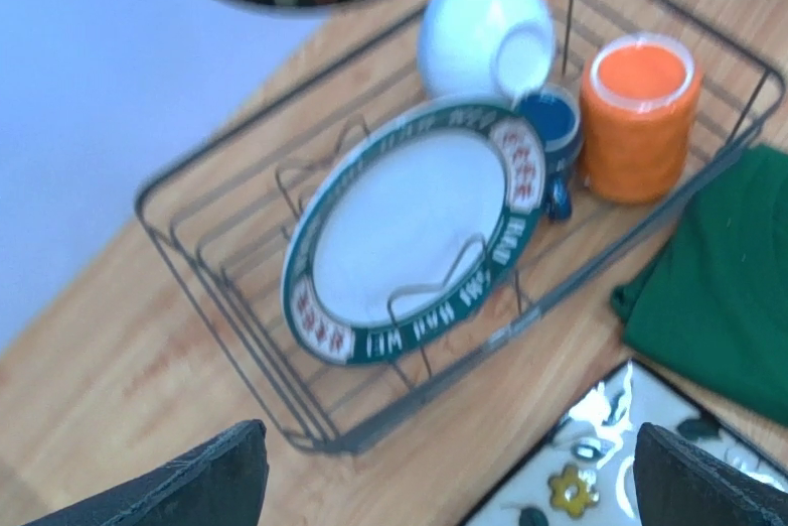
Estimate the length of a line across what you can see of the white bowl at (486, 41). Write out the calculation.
Actual size ~ 10.8 cm
Edges: (418, 46), (555, 46)
Apparent size = 555 - 418 = 137 px
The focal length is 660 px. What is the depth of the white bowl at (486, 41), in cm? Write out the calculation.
Depth = focal length * actual size / apparent size = 660 * 10.8 / 137 = 52.0 cm
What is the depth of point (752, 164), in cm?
50.0
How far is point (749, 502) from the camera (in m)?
0.097
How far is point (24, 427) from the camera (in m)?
0.527
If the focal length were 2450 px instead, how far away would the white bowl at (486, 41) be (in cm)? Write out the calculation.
Depth = focal length * actual size / apparent size = 2450 * 10.8 / 137 = 193.1 cm
